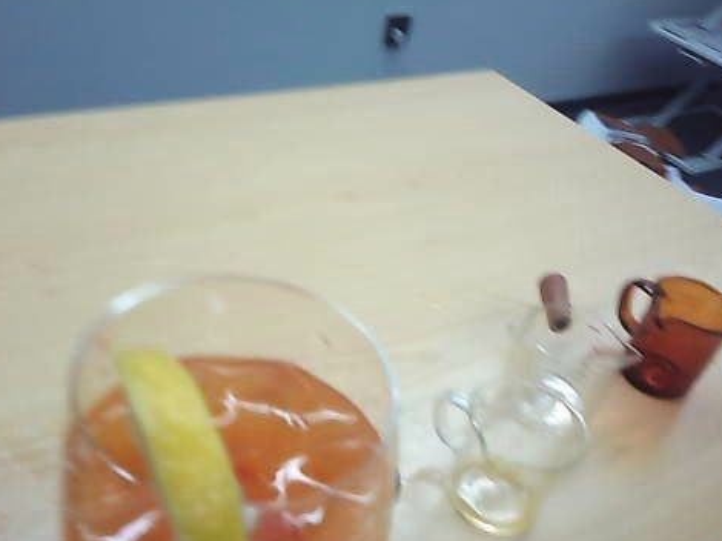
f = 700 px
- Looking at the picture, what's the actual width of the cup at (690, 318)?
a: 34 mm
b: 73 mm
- b
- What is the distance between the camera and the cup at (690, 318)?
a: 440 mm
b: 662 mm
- a
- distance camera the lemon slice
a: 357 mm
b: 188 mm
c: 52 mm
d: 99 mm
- d
